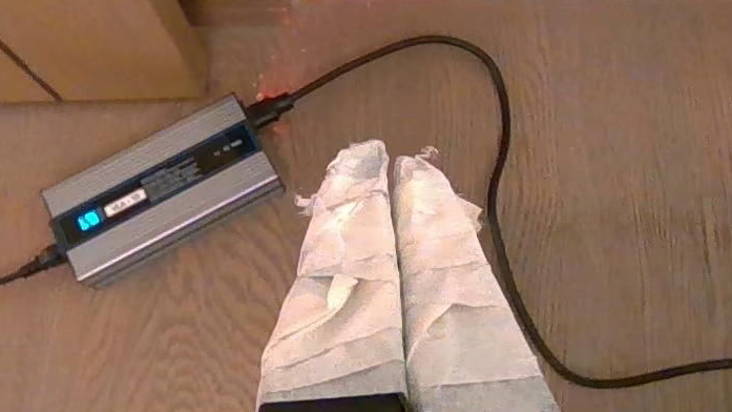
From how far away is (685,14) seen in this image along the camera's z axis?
30.52 inches

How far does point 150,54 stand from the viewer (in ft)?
2.082

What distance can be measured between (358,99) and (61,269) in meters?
0.368

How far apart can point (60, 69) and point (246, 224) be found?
9.57 inches

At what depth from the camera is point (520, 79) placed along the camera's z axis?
75.6 centimetres

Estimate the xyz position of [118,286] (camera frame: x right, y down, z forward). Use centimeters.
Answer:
(-26.1, 8.4, 70.1)

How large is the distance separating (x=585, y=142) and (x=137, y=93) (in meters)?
0.479

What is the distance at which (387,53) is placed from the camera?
76.1 centimetres

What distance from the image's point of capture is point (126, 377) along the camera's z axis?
2.225ft

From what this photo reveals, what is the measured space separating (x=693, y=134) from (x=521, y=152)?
0.180 metres

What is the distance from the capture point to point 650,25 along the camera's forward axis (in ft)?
2.535

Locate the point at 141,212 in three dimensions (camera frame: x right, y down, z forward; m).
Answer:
(-0.225, 0.007, 0.667)

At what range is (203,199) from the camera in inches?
26.46

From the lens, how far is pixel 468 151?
73.5cm

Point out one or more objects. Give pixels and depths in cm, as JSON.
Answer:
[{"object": "charger box", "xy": [164, 190], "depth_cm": 67.3}]
